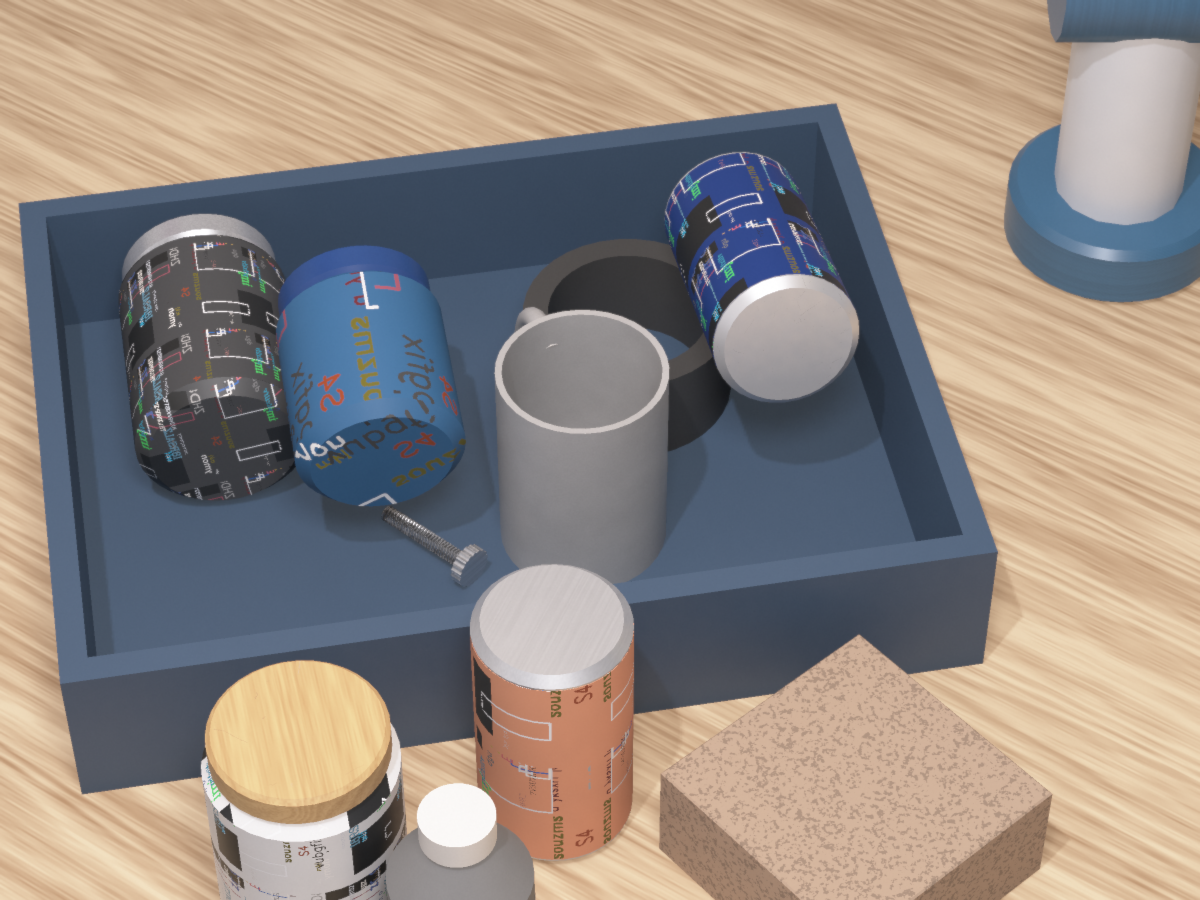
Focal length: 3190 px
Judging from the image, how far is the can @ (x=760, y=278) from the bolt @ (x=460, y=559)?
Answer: 0.6 ft
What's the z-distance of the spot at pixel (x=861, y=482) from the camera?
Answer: 4.9 ft
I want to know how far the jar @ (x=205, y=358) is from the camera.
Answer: 4.7 ft
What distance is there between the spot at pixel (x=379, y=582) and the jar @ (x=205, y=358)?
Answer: 0.4 ft
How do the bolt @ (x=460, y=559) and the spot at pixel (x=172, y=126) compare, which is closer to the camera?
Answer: the bolt @ (x=460, y=559)
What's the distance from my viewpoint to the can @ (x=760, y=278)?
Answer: 4.6 ft
